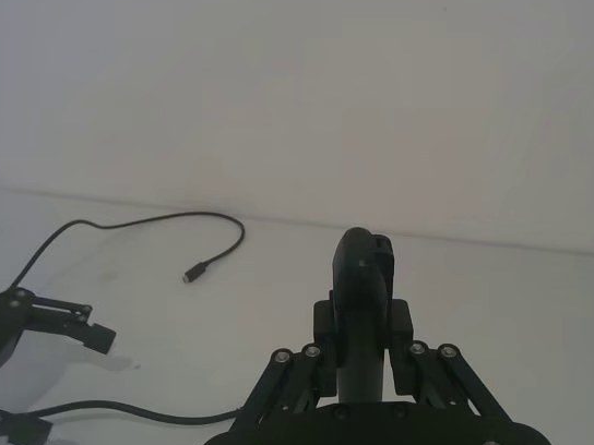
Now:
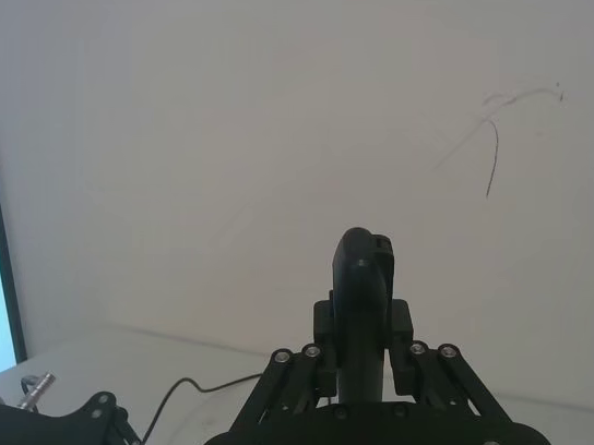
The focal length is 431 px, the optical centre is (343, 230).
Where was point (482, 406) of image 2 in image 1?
on the gripper
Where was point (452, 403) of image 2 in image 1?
on the gripper
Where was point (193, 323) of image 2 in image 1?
[102, 177]
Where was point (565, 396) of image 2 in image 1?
[529, 237]
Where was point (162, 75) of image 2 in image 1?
out of view
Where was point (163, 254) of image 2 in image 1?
[49, 89]
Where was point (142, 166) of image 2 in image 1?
out of view
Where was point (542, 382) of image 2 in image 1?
[505, 222]
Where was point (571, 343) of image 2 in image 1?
[542, 174]
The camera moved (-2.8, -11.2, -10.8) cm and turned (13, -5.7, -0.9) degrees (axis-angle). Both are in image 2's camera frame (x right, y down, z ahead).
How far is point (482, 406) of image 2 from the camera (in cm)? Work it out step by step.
In image 1: it moves with the camera, so can't triangulate
Estimated depth ≈ 12.5 cm
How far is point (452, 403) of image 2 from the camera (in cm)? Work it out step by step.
In image 1: it moves with the camera, so can't triangulate
Estimated depth ≈ 12.9 cm
